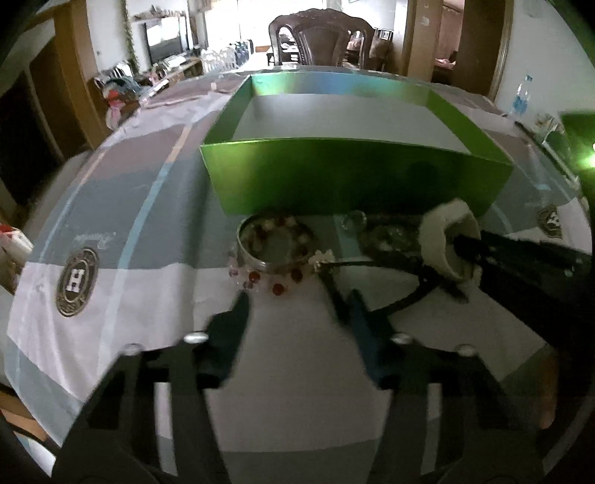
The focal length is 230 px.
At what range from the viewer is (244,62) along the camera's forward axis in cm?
374.4

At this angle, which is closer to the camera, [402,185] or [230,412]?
[230,412]

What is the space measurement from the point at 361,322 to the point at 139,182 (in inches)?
11.46

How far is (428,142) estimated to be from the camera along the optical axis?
229 mm

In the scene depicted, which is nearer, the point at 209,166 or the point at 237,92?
the point at 209,166

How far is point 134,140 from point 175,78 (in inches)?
150.77

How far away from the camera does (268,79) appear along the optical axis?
0.866ft

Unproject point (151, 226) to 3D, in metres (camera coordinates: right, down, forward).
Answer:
(-0.143, -0.009, 0.191)

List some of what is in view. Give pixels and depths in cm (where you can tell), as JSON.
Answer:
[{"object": "black cord", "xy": [372, 264]}, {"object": "table", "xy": [156, 209], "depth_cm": 20.5}, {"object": "beaded bracelet", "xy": [275, 250]}]

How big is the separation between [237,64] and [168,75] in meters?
1.562

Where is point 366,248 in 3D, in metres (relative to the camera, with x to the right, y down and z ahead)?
(0.054, 0.010, 0.174)

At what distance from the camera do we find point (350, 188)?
0.170m

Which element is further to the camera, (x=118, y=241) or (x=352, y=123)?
(x=352, y=123)

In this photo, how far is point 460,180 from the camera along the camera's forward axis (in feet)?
0.512

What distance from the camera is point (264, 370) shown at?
0.400 feet

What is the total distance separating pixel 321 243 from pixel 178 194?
0.157 meters

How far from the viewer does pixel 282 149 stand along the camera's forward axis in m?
0.142

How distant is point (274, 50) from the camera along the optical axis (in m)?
0.747
